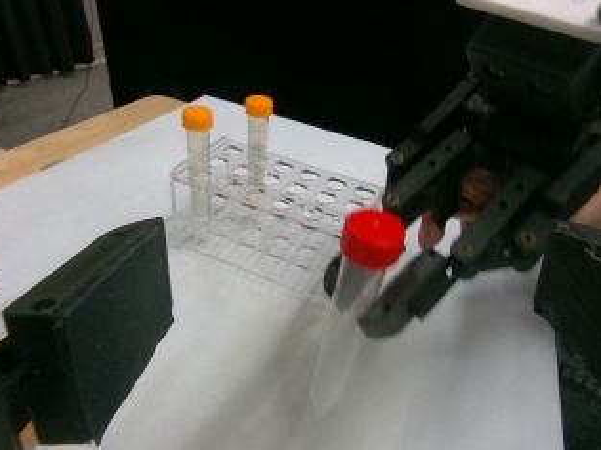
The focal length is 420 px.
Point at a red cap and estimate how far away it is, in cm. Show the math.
Location: (373, 239)
Endpoints: (344, 231), (404, 246)
Apparent size = √((404 − 344)² + (246 − 231)²) = 62 px
Physical size ≈ 2.0 cm
Depth = focal length × physical size / apparent size = 420 × 2.0 / 62 = 13.5 cm
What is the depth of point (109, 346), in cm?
7.0
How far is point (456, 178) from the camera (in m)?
0.194
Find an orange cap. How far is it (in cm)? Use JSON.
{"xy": [197, 117], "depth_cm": 28.9}
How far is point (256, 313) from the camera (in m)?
0.307
